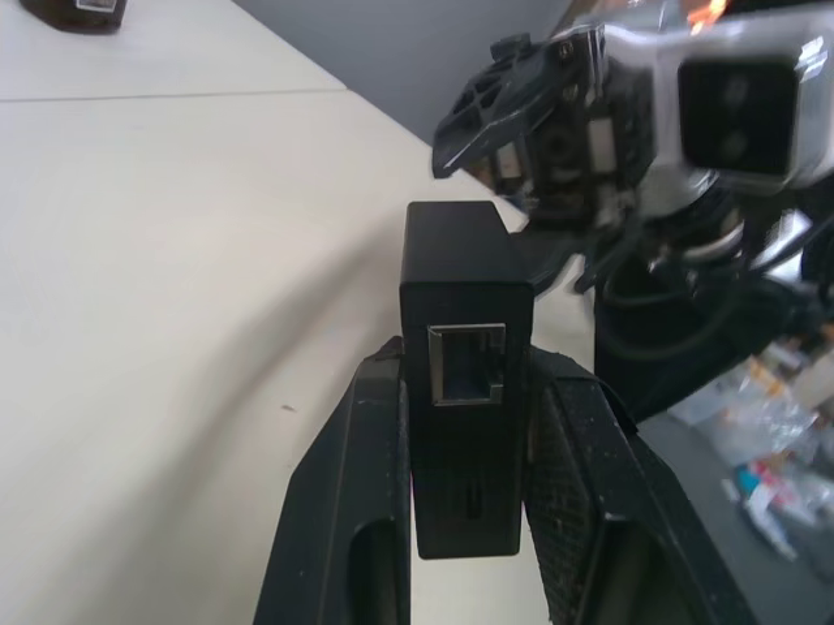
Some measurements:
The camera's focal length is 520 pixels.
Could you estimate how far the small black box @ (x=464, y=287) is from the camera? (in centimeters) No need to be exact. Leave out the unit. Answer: 8
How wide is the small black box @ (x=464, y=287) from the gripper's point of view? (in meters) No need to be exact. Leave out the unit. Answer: 0.02
